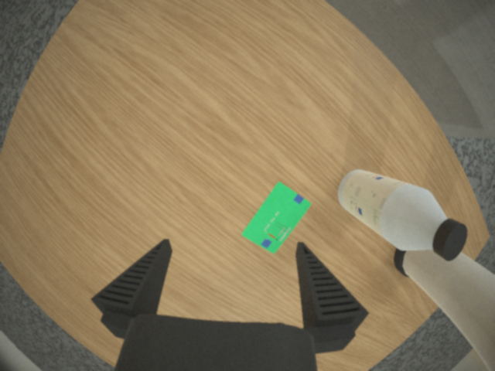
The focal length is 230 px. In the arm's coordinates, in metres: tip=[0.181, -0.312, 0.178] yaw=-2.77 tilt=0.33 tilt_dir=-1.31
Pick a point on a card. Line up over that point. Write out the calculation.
Card: pixel (276, 218)
Spot straight below the gripper: (239, 181)
Offset right in the picture: about 0.048 m
Offset up in the picture: about -0.048 m
Picture right, in the arm's axes = (cos(yaw), sin(yaw)) = (cos(-2.77), sin(-2.77)) = (-0.932, -0.363)
Picture up, in the arm's axes = (-sin(yaw), cos(yaw)) = (0.363, -0.932)
Move = offset right * picture right + offset up * picture up = 0.048 * (-0.932, -0.363) + (-0.048) * (0.363, -0.932) = (-0.062, 0.027) m
New position = tip + move = (0.181, -0.312) + (-0.062, 0.027) = (0.119, -0.285) m
Length of the move = sqrt((-0.062)^2 + 0.027^2) = 0.068 m
Already lined up (within 0.02 m)? 0.068 >= 0.02, so no
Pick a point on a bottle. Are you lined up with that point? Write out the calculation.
Bottle: pixel (401, 213)
Spot straight below the gripper: (239, 181)
Offset right in the picture: about 0.135 m
Offset up in the picture: about -0.002 m
Picture right, in the arm's axes = (cos(yaw), sin(yaw)) = (cos(-2.77), sin(-2.77)) = (-0.932, -0.363)
Picture up, in the arm's axes = (-sin(yaw), cos(yaw)) = (0.363, -0.932)
Move = offset right * picture right + offset up * picture up = 0.135 * (-0.932, -0.363) + (-0.002) * (0.363, -0.932) = (-0.127, -0.047) m
New position = tip + move = (0.181, -0.312) + (-0.127, -0.047) = (0.054, -0.359) m
Length of the move = sqrt((-0.127)^2 + (-0.047)^2) = 0.135 m
Lined up (within 0.02 m)? 0.135 >= 0.02, so no
